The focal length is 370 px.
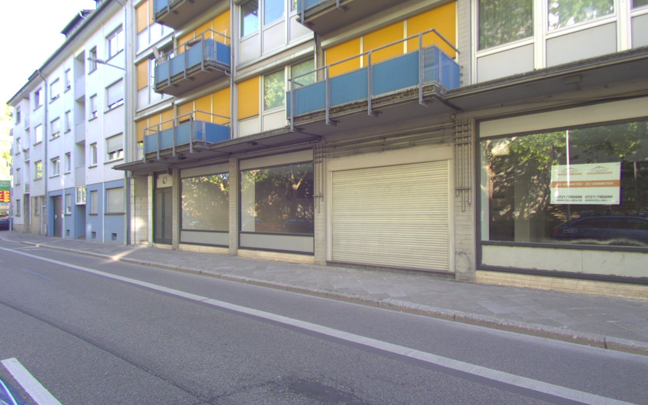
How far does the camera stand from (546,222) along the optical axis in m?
14.0

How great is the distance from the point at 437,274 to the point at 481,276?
93 centimetres

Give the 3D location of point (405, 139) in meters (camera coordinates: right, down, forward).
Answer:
(1.93, -1.45, 9.01)

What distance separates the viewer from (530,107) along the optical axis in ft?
24.5

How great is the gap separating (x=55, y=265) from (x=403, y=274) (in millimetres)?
11503

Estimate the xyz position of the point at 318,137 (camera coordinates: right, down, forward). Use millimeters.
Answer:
(-160, -1761, 10467)

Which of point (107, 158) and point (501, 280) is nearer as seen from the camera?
point (501, 280)

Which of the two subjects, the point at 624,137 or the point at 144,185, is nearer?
the point at 624,137

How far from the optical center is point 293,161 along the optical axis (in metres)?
11.3

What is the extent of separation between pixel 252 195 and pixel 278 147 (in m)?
2.71

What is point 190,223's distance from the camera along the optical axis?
1592 centimetres

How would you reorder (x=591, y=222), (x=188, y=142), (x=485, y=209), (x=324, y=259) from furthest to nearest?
1. (x=591, y=222)
2. (x=188, y=142)
3. (x=324, y=259)
4. (x=485, y=209)

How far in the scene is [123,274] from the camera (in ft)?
33.5

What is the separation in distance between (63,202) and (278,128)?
22.6 metres

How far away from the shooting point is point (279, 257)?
1164cm

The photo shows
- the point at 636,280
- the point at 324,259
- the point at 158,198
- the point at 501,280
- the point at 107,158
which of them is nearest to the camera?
the point at 636,280

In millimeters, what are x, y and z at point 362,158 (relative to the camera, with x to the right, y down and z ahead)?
(986, -1106, 9782)

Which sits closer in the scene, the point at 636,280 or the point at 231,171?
the point at 636,280

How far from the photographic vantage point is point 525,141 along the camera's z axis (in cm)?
822

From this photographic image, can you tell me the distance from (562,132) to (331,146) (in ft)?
17.2

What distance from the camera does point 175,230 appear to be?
15536 mm

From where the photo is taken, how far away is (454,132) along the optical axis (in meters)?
8.31

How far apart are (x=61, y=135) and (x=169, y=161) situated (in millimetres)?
17286
